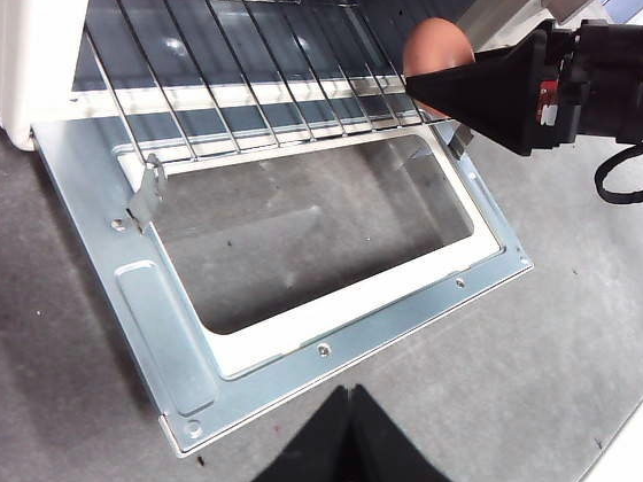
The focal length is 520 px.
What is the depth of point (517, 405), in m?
0.390
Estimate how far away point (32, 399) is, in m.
0.229
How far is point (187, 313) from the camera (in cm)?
23.4
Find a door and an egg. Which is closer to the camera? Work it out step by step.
Door: pixel (181, 343), depth: about 22.6 cm
Egg: pixel (435, 49), depth: about 32.9 cm
Depths: 22.6 < 32.9
Closer: door
